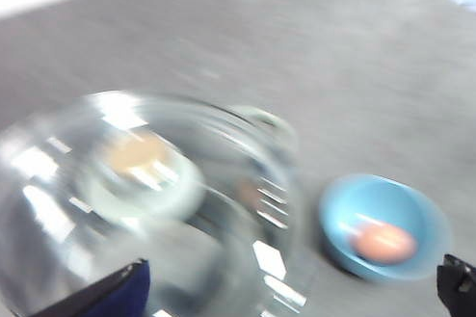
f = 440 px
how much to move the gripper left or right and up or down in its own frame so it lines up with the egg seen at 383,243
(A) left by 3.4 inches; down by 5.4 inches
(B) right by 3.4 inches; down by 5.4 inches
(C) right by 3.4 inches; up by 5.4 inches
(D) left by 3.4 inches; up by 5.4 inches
B
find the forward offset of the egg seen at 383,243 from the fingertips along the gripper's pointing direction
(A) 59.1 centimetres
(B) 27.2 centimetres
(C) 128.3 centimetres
B
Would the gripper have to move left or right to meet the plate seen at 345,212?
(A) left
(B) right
B
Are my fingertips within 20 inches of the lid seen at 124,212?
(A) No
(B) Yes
B
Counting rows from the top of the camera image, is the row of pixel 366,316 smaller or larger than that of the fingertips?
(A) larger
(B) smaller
A
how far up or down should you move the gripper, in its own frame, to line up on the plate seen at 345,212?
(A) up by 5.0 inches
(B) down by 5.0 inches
B
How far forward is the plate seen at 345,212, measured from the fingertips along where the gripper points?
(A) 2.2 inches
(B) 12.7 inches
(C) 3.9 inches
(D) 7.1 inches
B
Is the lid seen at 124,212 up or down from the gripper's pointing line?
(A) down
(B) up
A
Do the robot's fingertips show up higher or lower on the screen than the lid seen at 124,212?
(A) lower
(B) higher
A
